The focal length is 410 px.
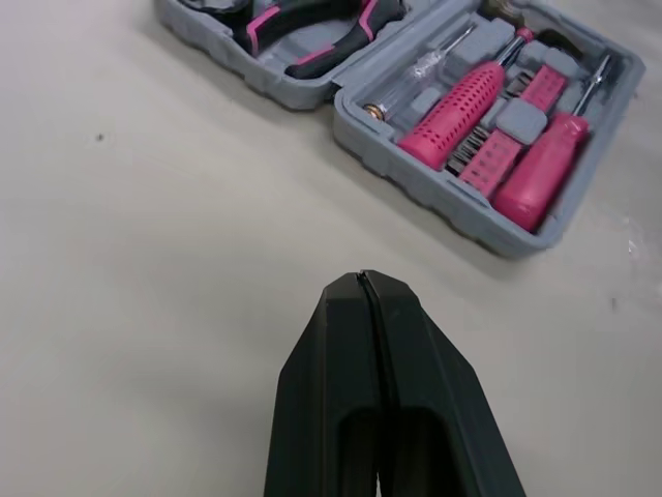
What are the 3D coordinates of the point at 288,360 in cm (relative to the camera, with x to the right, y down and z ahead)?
(-0.8, 2.0, 7.1)

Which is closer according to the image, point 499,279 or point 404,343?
point 404,343

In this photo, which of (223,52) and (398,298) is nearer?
(398,298)

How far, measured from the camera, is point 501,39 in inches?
9.78

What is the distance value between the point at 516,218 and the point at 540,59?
0.136 m

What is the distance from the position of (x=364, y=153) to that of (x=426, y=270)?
0.059 meters

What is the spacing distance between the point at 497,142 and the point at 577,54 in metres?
0.124

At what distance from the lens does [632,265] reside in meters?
0.195

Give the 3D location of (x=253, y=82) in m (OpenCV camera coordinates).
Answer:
(-0.037, -0.080, 0.195)

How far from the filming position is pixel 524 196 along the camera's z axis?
0.176 metres

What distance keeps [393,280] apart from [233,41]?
16.1 cm

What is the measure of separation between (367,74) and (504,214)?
0.313 ft

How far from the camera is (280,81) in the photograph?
0.615ft

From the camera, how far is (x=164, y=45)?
0.695 feet

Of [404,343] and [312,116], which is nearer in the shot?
[404,343]

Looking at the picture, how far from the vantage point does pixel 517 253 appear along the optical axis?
0.170m

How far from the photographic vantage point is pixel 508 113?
0.683 feet

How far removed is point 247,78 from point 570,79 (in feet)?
0.630

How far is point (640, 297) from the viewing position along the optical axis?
0.186m

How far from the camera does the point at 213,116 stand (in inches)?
7.69

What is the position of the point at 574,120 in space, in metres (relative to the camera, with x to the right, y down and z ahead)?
(0.128, -0.067, 0.210)
